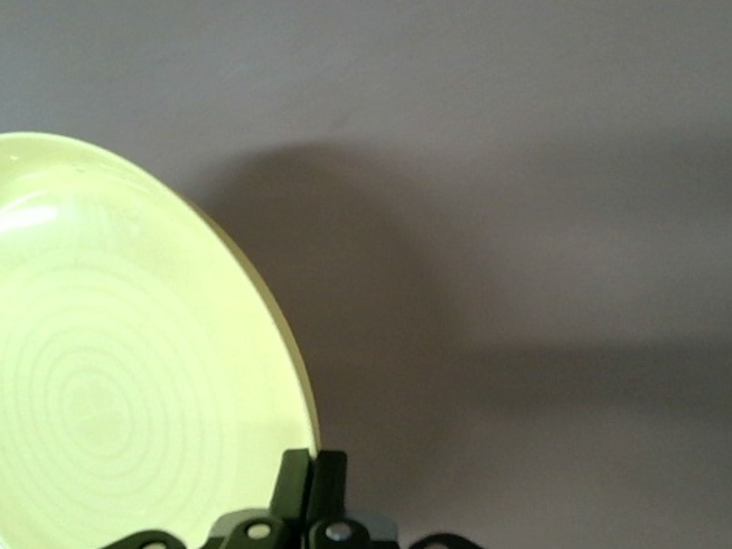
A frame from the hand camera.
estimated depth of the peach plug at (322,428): Not visible
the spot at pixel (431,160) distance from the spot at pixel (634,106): 7.7 cm
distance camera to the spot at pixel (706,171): 21.5 cm
